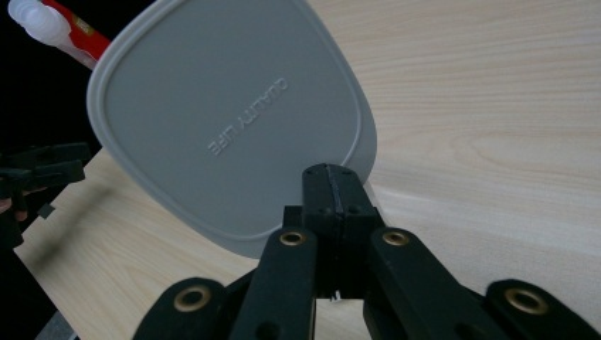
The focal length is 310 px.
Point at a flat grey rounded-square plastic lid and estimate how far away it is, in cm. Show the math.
Pixel: (227, 121)
Opposite edges: (134, 179), (333, 41)
Apparent size = √((333 - 134)² + (179 - 41)²) = 242 px
True size ≈ 7.5 cm
Distance from the camera = focal length × true size / apparent size = 310 × 7.5 / 242 = 9.6 cm
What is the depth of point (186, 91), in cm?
9.0
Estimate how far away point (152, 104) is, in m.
0.09
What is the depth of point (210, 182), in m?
0.10
